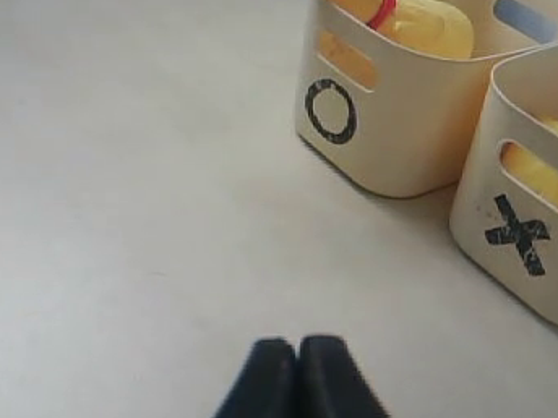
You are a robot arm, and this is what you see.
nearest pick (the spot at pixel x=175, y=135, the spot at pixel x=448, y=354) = the spot at pixel x=448, y=354
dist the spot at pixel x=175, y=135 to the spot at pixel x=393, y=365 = 0.292 m
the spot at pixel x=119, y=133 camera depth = 0.691 m
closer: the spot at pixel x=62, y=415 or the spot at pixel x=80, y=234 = the spot at pixel x=62, y=415
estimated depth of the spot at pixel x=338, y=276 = 0.592 m
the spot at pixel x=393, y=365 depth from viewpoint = 0.531 m
